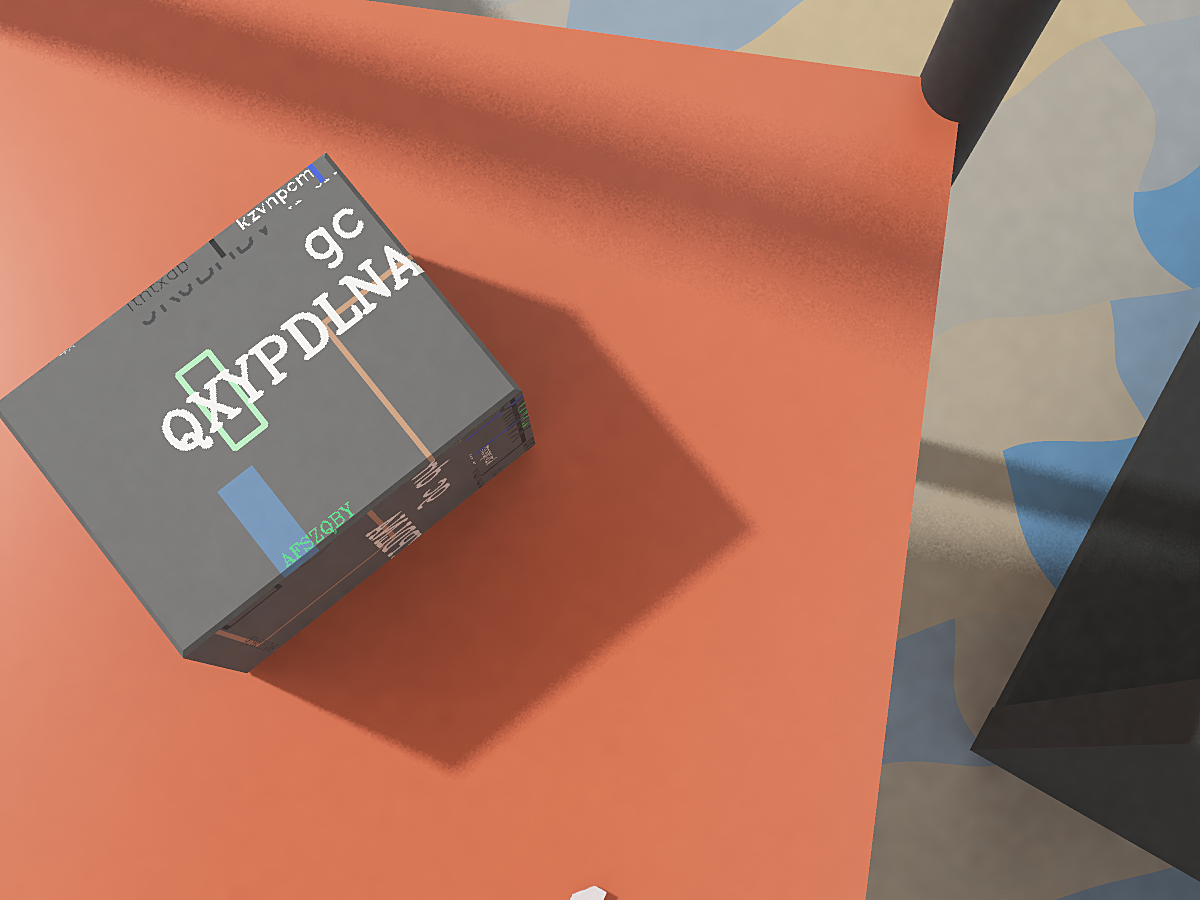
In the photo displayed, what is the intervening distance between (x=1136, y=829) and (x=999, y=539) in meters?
0.117

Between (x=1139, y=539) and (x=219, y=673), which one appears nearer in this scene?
(x=219, y=673)

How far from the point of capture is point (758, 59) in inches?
12.59

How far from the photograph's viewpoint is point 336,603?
11.91 inches

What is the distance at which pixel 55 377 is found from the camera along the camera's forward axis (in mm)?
262

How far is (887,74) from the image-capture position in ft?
1.047

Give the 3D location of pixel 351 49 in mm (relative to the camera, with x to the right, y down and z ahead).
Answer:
(-46, -75, 321)

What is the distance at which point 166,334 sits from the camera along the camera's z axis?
0.263 m

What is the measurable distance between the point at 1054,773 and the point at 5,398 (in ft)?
1.299

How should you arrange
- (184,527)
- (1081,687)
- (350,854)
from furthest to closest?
(1081,687), (350,854), (184,527)

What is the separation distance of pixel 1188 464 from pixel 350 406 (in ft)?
1.451

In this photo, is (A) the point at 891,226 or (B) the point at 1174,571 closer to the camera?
(A) the point at 891,226

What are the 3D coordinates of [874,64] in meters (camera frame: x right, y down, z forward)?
(0.107, -0.151, 0.671)

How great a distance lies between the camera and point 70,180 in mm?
317

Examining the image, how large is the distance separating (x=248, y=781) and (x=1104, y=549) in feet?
1.325

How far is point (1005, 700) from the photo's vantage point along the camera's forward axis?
0.613 metres

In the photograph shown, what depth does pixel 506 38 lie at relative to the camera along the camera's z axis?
321 mm
